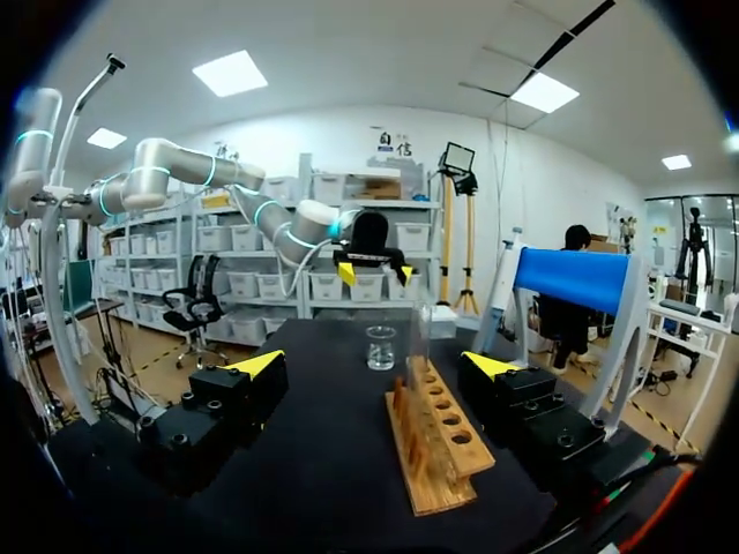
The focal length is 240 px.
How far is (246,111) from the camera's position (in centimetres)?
216.2

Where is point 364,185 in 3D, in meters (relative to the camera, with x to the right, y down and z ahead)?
(-0.098, -0.806, 2.230)

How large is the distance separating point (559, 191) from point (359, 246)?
134.08 inches

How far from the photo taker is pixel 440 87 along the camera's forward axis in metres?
1.874

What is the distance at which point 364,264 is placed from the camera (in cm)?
48.5

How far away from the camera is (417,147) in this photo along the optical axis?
2385 millimetres

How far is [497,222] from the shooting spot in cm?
247.1

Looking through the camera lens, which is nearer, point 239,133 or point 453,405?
point 453,405

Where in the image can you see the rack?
(439, 443)

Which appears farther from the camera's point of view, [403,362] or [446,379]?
[403,362]

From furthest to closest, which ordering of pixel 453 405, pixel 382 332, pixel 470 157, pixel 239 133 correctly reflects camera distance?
1. pixel 239 133
2. pixel 470 157
3. pixel 382 332
4. pixel 453 405

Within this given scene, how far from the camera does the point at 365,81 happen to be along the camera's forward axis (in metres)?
1.864

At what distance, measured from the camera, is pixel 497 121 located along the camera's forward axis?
2.368 m

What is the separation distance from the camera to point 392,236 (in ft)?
6.848

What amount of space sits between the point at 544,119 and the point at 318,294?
10.688 feet

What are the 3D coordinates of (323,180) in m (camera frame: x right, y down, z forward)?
(-0.420, -0.740, 1.901)

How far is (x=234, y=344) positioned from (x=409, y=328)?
2165 mm

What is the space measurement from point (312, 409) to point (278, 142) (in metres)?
2.771
